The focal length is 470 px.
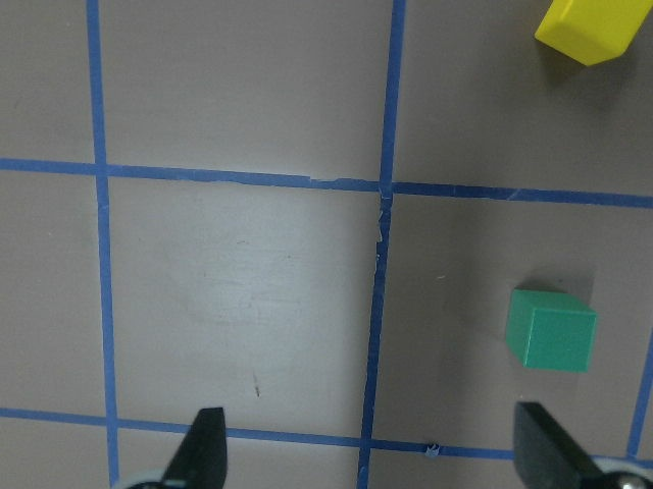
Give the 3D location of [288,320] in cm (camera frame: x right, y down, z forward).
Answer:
(-3.6, 6.5, 41.5)

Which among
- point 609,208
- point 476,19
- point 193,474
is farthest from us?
point 609,208

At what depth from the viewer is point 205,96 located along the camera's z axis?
379 millimetres

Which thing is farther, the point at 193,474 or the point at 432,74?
the point at 432,74

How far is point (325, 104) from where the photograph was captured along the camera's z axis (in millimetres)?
376

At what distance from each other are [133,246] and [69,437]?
0.205 meters

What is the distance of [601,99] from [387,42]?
0.171 meters

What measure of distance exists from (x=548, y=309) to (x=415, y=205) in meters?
0.128

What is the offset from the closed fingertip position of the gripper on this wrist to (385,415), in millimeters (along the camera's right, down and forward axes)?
(38, 96, 269)

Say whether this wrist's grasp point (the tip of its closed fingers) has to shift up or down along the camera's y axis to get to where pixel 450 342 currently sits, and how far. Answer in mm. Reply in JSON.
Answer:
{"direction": "down", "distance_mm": 27}

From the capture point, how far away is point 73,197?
1.319 ft

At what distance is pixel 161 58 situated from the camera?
37.5 centimetres

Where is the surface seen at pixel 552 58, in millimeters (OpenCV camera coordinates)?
(170, -144, 360)

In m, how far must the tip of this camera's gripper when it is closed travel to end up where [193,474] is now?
0.065

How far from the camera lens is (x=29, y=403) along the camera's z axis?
1.463 feet

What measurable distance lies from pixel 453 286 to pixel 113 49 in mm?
337

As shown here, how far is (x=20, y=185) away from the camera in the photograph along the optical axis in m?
0.402

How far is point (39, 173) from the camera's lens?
1.309 feet

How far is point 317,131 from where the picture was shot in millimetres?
380

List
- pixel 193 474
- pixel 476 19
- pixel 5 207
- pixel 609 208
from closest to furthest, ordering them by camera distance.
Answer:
pixel 193 474 < pixel 476 19 < pixel 609 208 < pixel 5 207

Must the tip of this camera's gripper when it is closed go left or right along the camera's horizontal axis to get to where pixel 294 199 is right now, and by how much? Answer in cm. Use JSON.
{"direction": "left", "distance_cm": 4.1}

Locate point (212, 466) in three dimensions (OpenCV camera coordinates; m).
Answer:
(-0.032, 0.061, 0.131)

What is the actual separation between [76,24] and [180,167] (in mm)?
135

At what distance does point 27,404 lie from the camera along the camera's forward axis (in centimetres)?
44.6

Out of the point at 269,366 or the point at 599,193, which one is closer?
the point at 599,193

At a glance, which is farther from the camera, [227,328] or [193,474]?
[227,328]

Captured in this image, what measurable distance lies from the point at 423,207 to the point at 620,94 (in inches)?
6.76
